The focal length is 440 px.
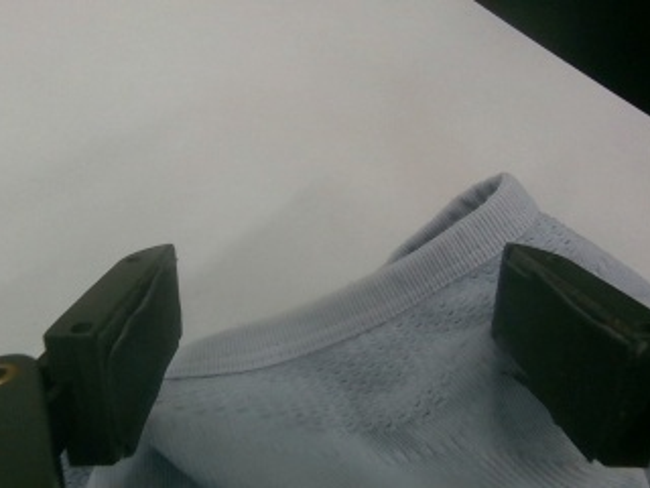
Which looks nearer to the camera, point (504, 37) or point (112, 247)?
point (112, 247)

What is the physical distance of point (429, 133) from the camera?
31.0 cm

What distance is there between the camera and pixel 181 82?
260mm

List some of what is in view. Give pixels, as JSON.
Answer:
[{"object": "ribbed collar", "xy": [429, 275]}]

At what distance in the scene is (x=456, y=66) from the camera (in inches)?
14.71

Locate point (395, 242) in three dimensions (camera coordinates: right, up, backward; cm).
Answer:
(3.7, 0.1, -24.3)

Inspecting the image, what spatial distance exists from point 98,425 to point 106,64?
0.245 metres

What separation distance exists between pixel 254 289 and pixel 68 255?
0.081m

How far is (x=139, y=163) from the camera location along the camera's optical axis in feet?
0.712

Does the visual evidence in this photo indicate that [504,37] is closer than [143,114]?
No

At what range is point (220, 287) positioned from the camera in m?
0.194

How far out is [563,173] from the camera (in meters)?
0.336

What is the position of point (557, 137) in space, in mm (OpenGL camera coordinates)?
(183, 84, -361)

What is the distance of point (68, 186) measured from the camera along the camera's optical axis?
0.196 meters

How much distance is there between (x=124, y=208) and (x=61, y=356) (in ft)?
0.500

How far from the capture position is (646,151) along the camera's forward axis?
0.395m

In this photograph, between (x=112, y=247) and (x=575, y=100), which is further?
(x=575, y=100)

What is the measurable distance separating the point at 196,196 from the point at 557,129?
11.90 inches
